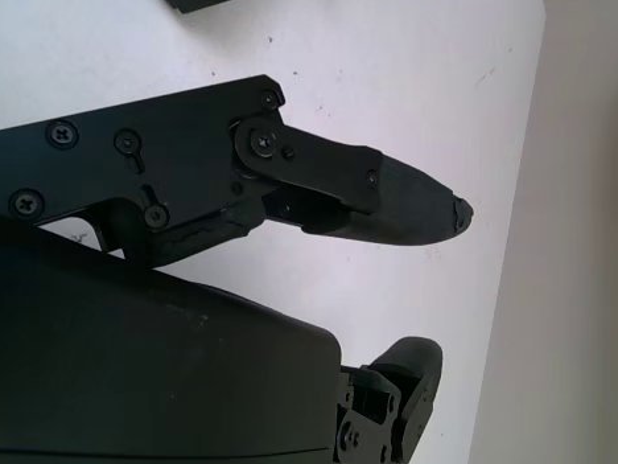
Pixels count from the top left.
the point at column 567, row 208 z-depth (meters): 0.848
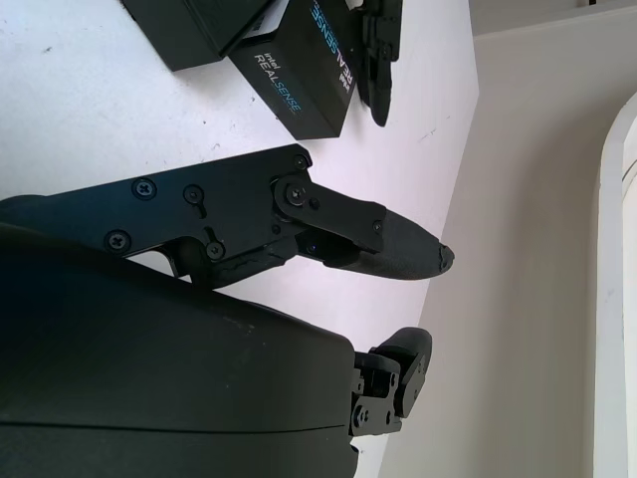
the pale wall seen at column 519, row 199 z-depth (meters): 0.881
